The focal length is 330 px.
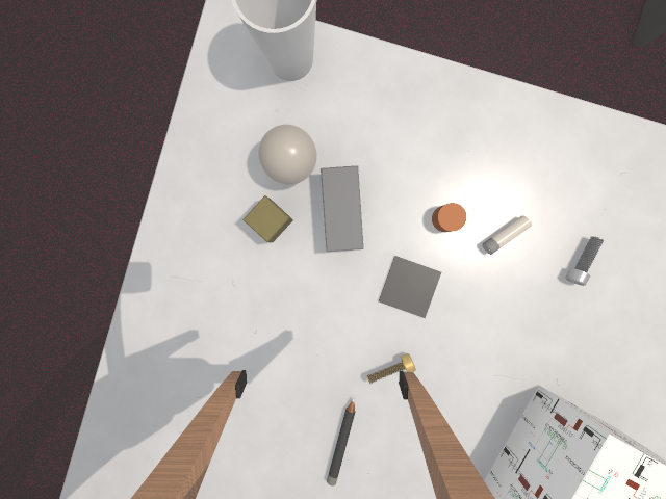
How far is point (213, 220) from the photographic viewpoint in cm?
35.6

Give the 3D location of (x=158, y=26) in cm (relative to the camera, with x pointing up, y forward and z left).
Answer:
(85.7, 128.2, 66.9)

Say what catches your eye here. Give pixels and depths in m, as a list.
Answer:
- cylinder (449, 217): 0.332 m
- battery (507, 234): 0.339 m
- tile (409, 286): 0.352 m
- pen (341, 444): 0.348 m
- bolt (393, 369): 0.344 m
- ball (287, 154): 0.299 m

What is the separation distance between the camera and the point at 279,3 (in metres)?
0.306

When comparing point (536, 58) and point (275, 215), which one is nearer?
point (275, 215)

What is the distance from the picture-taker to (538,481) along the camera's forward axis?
0.297 meters

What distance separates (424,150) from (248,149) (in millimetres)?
186

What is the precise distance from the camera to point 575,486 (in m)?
0.266

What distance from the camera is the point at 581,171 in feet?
1.151

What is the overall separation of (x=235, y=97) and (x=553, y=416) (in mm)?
450

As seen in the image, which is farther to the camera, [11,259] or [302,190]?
[11,259]

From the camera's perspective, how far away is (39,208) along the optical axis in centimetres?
129.9

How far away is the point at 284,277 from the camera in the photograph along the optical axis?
356 millimetres

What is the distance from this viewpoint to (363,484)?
1.177 feet

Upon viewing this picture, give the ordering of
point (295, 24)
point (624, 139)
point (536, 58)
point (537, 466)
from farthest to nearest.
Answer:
point (536, 58)
point (624, 139)
point (537, 466)
point (295, 24)

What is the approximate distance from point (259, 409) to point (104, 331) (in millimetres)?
1254

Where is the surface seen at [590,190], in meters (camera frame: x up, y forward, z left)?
(0.062, 0.351, -0.271)

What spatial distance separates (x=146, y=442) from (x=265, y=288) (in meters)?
0.212
